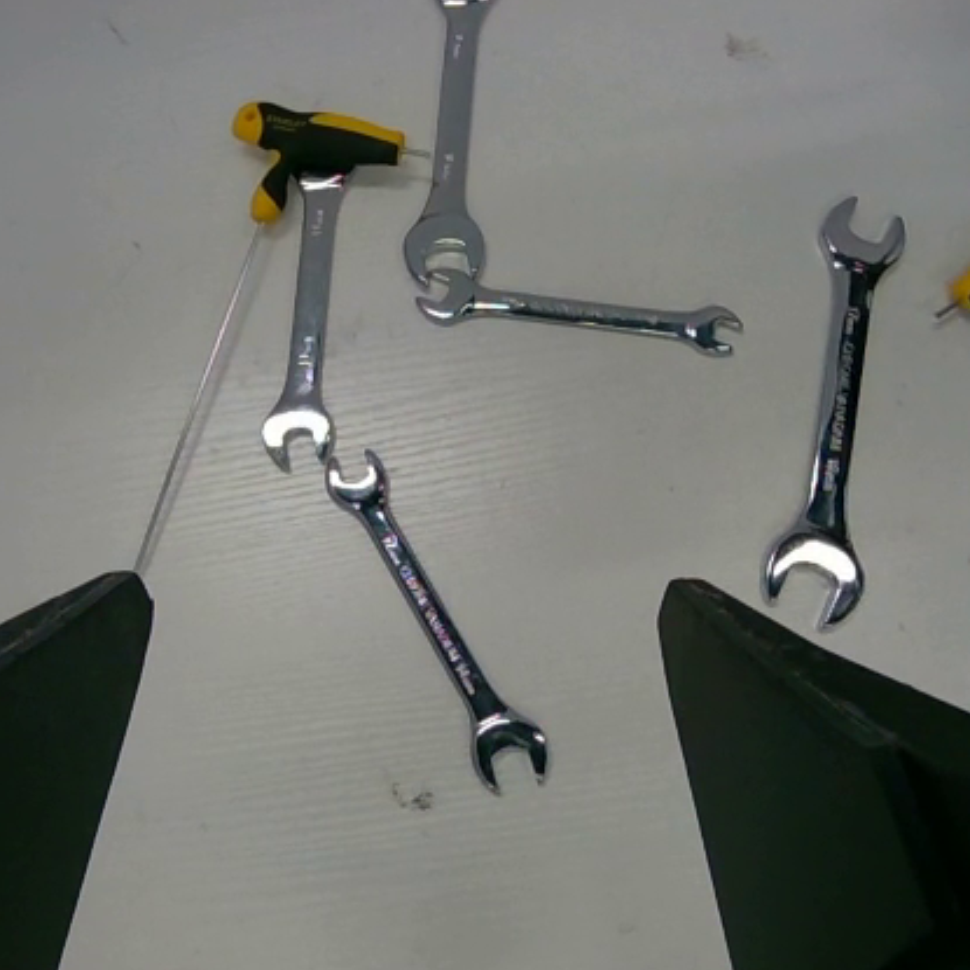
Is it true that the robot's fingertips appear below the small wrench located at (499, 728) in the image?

No.

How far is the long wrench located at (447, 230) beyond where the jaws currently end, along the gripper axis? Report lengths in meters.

It's 0.257 m.

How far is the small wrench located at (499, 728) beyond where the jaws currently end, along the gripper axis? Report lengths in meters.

It's 0.069 m.

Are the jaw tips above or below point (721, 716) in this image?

The jaw tips appear above point (721, 716) in the image.

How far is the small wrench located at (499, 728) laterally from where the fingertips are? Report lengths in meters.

0.030 m to the right or so.

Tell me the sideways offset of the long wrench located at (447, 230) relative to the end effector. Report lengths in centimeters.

Best guess: 1.0 cm to the right.

